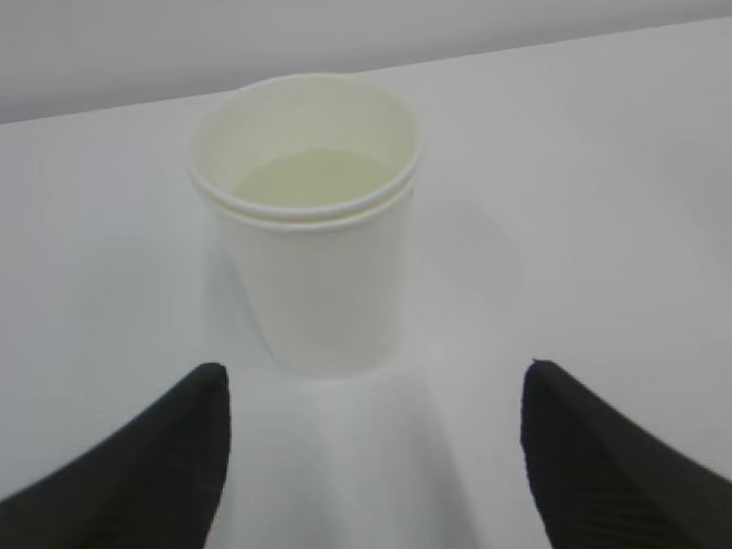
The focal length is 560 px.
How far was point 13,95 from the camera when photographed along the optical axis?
1.160ft

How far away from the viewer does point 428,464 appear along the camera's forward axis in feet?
0.579

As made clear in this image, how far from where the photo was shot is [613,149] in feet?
0.977

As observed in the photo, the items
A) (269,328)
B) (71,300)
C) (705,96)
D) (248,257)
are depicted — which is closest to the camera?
(248,257)

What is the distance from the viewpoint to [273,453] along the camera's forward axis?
0.595ft

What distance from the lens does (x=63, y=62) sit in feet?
1.141

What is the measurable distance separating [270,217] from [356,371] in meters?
0.082

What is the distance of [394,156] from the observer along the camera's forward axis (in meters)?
0.170

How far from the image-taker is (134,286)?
0.782ft

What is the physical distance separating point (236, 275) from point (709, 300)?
190mm

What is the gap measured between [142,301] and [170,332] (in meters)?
0.023

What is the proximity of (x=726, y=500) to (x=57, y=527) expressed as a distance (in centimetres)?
7.9

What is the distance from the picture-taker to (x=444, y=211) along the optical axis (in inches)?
10.50

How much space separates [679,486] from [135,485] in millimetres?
70

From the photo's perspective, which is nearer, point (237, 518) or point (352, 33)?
point (237, 518)

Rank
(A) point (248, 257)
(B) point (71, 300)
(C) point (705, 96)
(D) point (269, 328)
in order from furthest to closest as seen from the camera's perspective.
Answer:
(C) point (705, 96)
(B) point (71, 300)
(D) point (269, 328)
(A) point (248, 257)

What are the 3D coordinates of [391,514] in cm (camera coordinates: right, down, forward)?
(0.7, 7.6, 16.6)

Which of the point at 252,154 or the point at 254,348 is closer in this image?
the point at 252,154

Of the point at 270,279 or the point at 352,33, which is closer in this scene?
the point at 270,279

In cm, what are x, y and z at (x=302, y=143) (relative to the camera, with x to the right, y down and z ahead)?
(-2.0, -3.6, 17.9)

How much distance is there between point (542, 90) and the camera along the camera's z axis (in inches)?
13.67

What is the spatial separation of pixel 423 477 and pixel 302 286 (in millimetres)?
71

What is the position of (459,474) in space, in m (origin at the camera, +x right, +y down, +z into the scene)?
(0.029, 0.067, 0.174)
